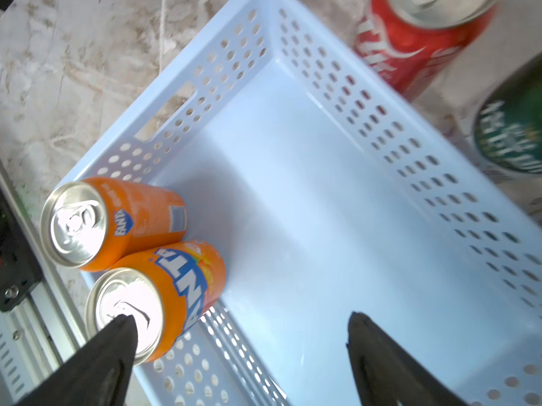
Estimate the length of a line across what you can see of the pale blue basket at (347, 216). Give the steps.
Actual size ≈ 22.5 cm
Opposite edges: (262, 361), (458, 153)
Apparent size = sqrt((458 - 262)^2 + (361 - 153)^2) = 286 px
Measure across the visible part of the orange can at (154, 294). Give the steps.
Actual size ≈ 6.1 cm
Opposite edges: (119, 260), (189, 327)
Apparent size = sqrt((189 - 119)^2 + (327 - 260)^2) = 97 px
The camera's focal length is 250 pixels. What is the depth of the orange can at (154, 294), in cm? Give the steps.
Distance from the camera = focal length * actual size / apparent size = 250 * 6.1 / 97 = 15.7 cm
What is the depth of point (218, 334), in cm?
24.9
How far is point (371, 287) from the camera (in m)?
0.22
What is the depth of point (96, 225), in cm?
16.2
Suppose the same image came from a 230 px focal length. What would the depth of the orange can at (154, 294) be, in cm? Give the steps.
Distance from the camera = focal length * actual size / apparent size = 230 * 6.1 / 97 = 14.5 cm
